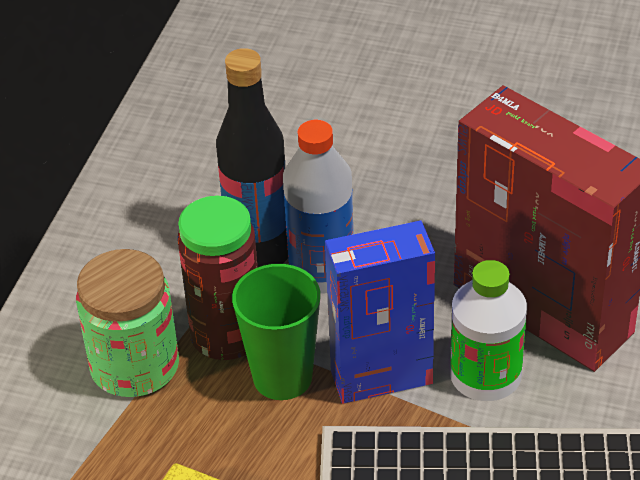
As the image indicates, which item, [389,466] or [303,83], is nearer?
[389,466]

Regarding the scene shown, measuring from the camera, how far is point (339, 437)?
1.478 meters

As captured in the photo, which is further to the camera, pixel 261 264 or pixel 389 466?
pixel 261 264

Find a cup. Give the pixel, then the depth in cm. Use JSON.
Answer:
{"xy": [279, 346], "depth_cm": 146.5}

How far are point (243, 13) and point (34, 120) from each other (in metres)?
1.326

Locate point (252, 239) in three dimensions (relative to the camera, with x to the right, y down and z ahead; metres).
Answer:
(-0.057, 0.000, 1.484)

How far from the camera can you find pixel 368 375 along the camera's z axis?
1.505 meters

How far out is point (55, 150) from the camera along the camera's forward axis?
10.175 feet

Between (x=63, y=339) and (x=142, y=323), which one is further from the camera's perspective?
(x=63, y=339)

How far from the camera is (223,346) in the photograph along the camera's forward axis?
1542mm

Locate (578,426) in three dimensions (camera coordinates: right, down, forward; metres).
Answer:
(0.219, 0.158, 1.499)

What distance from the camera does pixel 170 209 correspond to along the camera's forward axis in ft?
5.572

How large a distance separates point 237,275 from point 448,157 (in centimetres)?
33.7

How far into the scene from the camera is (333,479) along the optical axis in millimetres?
1448

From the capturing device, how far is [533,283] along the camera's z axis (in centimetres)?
152.7

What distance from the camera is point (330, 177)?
1526 mm

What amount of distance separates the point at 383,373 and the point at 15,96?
1.841 metres

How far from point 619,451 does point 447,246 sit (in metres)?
0.285
